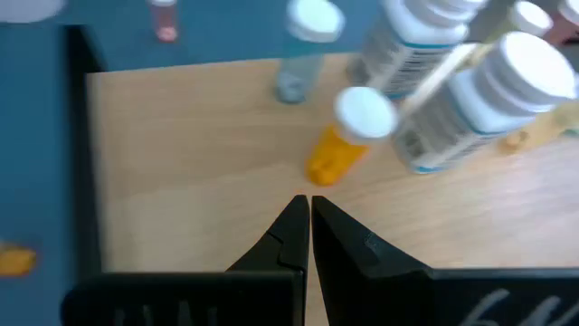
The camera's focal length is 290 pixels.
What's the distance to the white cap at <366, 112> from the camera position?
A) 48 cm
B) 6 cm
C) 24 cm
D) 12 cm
D)
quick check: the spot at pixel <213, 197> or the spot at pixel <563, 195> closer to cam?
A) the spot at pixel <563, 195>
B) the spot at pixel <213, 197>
B)
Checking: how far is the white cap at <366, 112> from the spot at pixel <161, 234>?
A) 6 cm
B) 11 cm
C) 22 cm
B)
